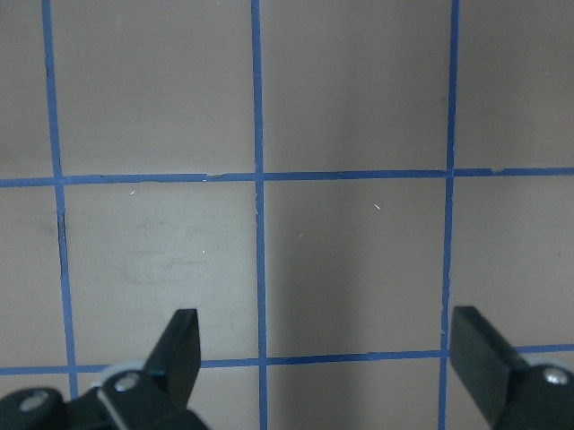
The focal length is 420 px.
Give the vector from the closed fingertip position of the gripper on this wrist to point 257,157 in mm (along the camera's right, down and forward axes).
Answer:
(-56, -107, 354)

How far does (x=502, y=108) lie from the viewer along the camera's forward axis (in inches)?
20.61

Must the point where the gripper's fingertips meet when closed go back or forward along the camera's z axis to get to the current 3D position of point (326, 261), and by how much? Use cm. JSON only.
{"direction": "forward", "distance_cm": 37.4}

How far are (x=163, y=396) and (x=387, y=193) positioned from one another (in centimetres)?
46.1

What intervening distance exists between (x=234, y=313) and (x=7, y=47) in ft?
1.355

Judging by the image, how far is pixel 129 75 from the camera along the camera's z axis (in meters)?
0.493

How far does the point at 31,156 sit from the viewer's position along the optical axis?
497 mm

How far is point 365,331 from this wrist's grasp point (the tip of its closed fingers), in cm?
41.2

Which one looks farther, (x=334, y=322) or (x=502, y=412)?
(x=334, y=322)

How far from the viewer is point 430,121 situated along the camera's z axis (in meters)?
0.520

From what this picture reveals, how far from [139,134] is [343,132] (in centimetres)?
24.7

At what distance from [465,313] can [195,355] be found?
89 mm

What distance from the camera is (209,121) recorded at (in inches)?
19.86

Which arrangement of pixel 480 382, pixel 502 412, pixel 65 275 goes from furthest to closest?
pixel 65 275
pixel 480 382
pixel 502 412

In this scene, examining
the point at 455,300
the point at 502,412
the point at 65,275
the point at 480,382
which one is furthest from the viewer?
the point at 455,300

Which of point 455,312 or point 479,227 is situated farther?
point 479,227

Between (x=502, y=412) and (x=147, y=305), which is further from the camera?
(x=147, y=305)

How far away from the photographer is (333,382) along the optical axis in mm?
552

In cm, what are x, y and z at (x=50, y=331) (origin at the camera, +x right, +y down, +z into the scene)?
(-30.5, 14.7, 52.2)

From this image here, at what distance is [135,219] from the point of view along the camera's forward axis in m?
0.513

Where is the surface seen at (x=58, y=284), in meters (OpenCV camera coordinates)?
(-0.291, 0.088, 0.516)

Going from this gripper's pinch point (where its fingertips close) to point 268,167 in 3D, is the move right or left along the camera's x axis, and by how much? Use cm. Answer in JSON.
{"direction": "left", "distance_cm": 4.3}

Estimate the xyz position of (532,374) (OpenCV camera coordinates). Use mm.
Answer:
(57, 39, 100)

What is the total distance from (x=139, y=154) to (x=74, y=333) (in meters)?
0.240

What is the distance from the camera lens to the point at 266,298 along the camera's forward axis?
0.534m

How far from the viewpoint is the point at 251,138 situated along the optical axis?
51.0 cm

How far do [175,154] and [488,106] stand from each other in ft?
1.282
